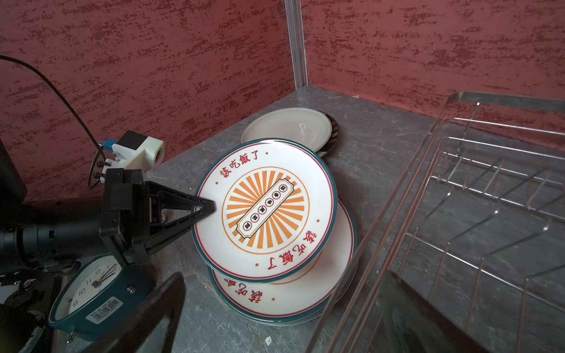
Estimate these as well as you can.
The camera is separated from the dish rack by 10.0 inches.
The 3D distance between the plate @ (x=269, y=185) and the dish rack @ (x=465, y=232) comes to 10.2 inches.
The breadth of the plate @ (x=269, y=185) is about 5.9 inches.
